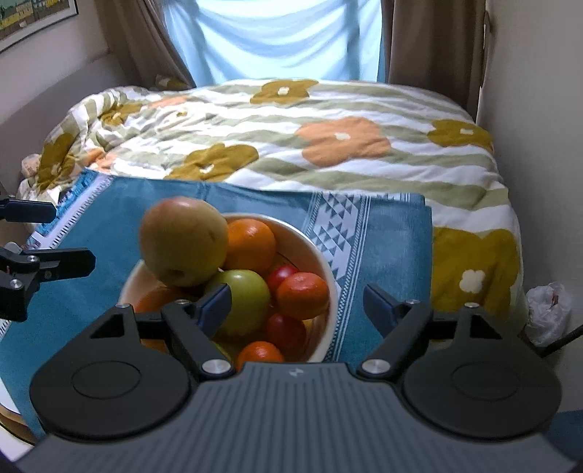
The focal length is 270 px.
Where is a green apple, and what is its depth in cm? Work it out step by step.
Pixel: (242, 302)
Edge pixels: (229, 270), (248, 334)
Span in the image = √((248 − 229)² + (334 − 270)²) = 67 px
True span ≈ 5.1 cm
Distance from the camera = focal length × true span ÷ span in the image = 270 × 5.1 ÷ 67 = 20.6 cm
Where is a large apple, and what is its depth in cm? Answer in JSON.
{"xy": [184, 240], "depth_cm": 17.8}
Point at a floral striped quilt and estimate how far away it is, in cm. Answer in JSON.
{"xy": [328, 146], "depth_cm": 75.4}
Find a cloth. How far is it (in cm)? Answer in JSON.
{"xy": [394, 237], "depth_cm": 27.2}
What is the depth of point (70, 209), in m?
0.394
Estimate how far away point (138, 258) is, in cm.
29.8
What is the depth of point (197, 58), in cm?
144.3
